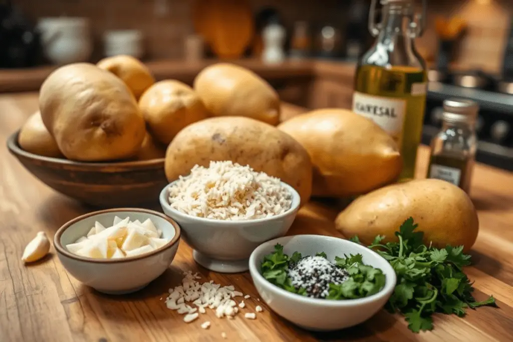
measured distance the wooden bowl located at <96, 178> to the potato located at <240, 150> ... 13.6cm
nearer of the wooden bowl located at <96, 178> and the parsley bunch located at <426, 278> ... the parsley bunch
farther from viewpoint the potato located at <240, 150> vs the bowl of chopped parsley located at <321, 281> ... the potato
